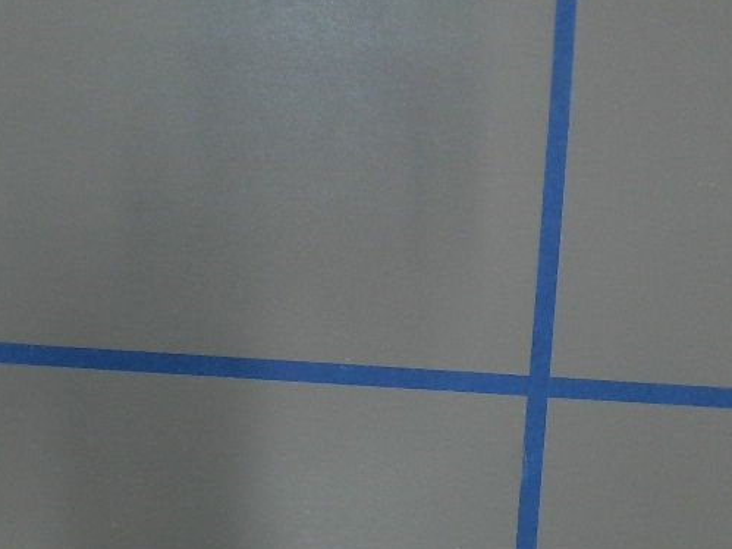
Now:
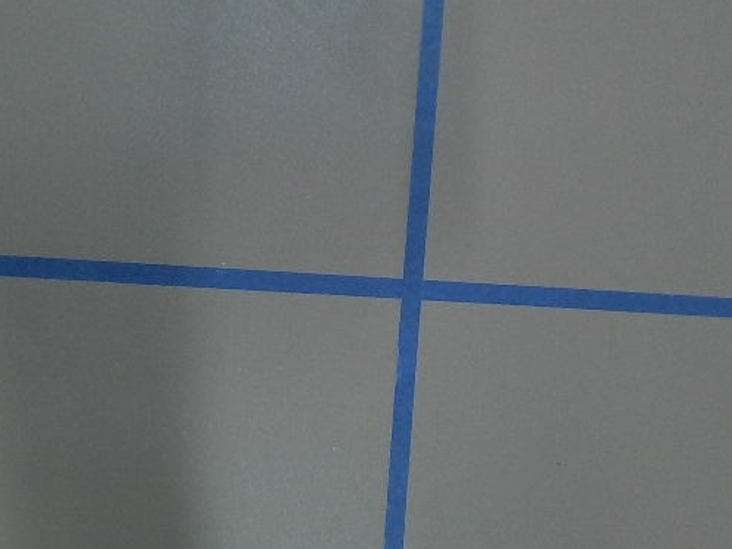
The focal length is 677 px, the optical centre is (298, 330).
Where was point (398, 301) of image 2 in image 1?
[524, 399]
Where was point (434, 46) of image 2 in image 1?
[562, 142]
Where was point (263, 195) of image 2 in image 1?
[388, 291]
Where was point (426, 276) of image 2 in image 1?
[553, 373]
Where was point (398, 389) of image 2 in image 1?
[523, 489]
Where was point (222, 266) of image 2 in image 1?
[345, 361]
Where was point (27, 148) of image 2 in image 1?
[155, 244]
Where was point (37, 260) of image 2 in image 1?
[161, 354]
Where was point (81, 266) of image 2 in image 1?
[205, 360]
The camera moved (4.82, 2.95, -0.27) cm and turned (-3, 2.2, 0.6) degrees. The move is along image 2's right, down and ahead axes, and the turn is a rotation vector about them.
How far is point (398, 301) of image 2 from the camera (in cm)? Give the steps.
Same point in image 1: (524, 399)
Lens distortion: small
With the camera's turn undone = (524, 399) rotated by (3, -2.2, -0.6) degrees = (495, 361)
Parallax in x = 495 - 398 = 97 px
Pixels from centre = 495 - 298 = 197 px
Depth = (focal length * move right - pixels from centre * move ahead) / parallax = (677 * 4.82 - 197 * (-0.27)) / 97 = (3263.14 - (-53.19)) / 97 = 3316.33 / 97 = 34.2 cm
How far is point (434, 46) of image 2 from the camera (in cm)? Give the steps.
Same point in image 1: (562, 142)
Lens distortion: small
With the camera's turn undone = (562, 142) rotated by (3, -2.2, -0.6) degrees = (534, 104)
Parallax in x = 534 - 434 = 100 px
Pixels from centre = 534 - 298 = 236 px
Depth = (focal length * move right - pixels from centre * move ahead) / parallax = (677 * 4.82 - 236 * (-0.27)) / 100 = (3263.14 - (-63.72)) / 100 = 3326.86 / 100 = 33.3 cm
